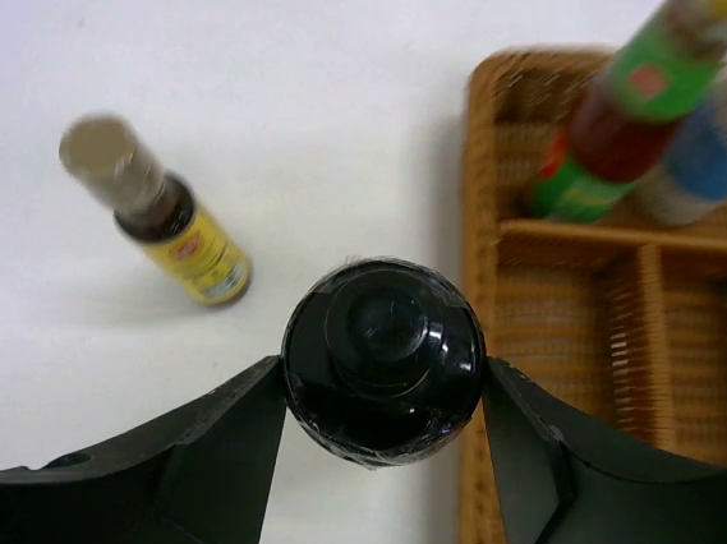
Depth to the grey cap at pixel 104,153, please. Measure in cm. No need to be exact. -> Its depth is about 18 centimetres.
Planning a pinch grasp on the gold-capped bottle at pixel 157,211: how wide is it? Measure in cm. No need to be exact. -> 3 centimetres
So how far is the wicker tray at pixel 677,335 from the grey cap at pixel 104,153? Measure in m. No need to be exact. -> They're about 0.33 metres apart.
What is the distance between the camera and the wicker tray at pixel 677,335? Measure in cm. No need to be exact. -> It's about 32 centimetres away.
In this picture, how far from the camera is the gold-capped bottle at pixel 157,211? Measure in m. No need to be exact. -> Around 0.21 metres.
